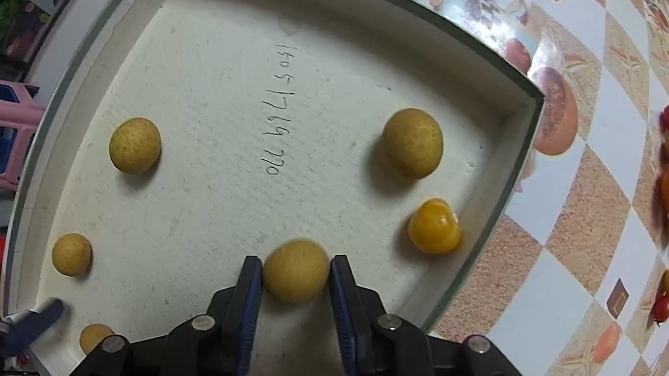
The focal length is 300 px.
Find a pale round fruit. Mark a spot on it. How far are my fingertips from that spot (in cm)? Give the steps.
Where the fingertips would meet: at (296, 273), depth ~ 12.9 cm
Pale round fruit: at (297, 267), depth ~ 11.0 cm
Ahead = object depth - fingertip depth = 11.0 - 12.9 = -1.9 cm
Right of the fingertips ~ 0.0 cm
Down from the fingertips ~ -0.8 cm
Total distance = sqrt(ahead**2 + right**2 + down**2) = sqrt((-1.9)**2 + 0.0**2 + (-0.8)**2) = 2.1 cm
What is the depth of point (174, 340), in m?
0.068
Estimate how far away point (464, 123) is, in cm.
12.0
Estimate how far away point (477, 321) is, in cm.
11.8
